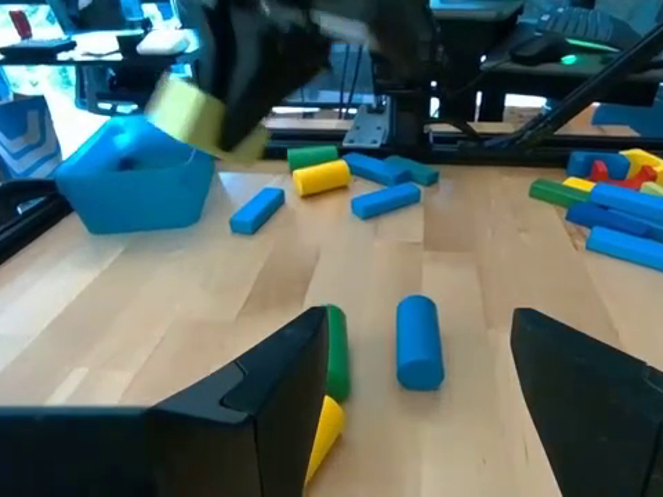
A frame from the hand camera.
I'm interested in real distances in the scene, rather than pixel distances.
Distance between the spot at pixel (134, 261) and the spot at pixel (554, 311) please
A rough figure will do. 36 cm
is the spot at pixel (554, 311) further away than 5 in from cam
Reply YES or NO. YES
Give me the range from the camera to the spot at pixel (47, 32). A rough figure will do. 228 cm
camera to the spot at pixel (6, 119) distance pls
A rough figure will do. 246 cm
